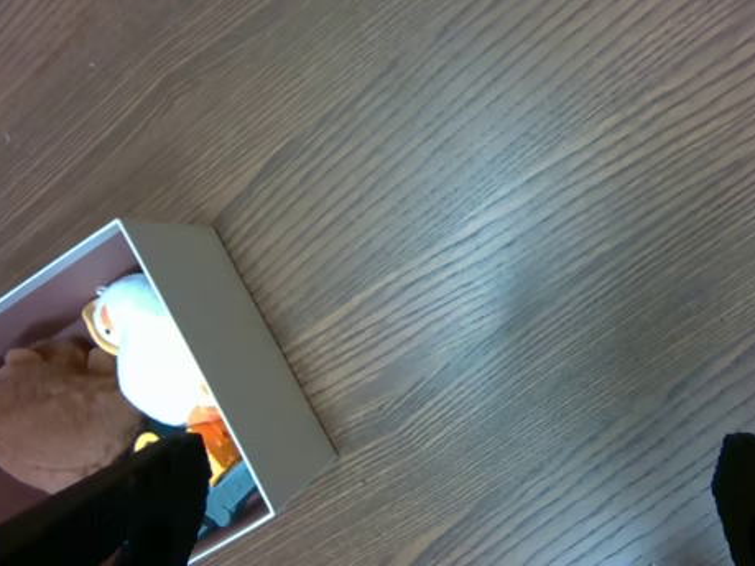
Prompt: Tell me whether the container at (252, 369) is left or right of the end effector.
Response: left

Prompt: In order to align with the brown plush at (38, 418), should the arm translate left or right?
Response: left

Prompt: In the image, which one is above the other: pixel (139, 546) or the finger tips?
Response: the finger tips

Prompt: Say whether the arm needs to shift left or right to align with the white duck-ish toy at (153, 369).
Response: left

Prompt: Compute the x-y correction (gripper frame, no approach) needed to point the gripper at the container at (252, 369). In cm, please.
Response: left by 13.1 cm; down by 13.1 cm

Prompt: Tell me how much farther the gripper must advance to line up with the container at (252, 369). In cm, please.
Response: 21.3 cm

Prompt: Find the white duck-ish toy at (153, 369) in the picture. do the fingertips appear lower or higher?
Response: lower

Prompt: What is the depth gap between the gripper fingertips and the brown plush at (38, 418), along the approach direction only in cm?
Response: 18.4 cm

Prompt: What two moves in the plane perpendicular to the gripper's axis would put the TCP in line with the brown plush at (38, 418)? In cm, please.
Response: left by 25.7 cm; down by 14.9 cm

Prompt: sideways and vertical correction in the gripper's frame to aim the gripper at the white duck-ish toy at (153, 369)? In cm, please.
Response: left by 18.3 cm; down by 11.9 cm

